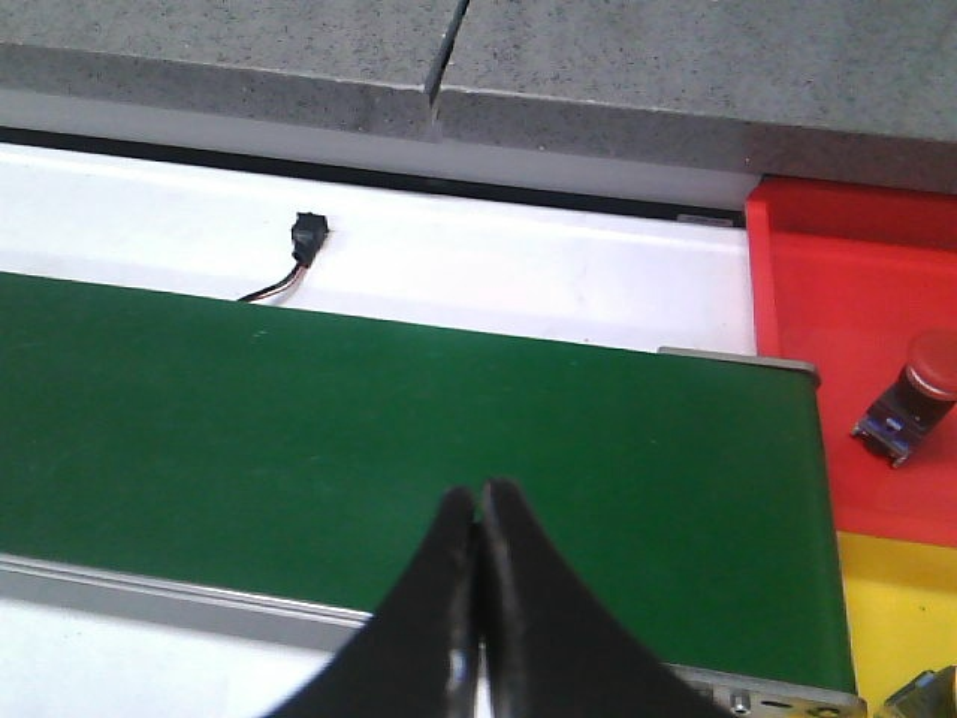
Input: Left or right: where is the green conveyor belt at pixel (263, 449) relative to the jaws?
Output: Left
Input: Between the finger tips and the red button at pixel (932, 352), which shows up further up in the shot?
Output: The red button at pixel (932, 352)
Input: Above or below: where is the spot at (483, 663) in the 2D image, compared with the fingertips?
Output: Below
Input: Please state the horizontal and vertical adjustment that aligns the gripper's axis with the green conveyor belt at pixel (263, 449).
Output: 0.101 m left, 0.095 m down
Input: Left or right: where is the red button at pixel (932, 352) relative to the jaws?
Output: Right
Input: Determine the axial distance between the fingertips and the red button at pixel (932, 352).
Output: 0.239 m
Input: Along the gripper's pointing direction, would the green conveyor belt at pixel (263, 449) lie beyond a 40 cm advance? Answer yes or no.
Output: No
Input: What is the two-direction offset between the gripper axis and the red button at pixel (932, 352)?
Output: 0.217 m right, 0.060 m down
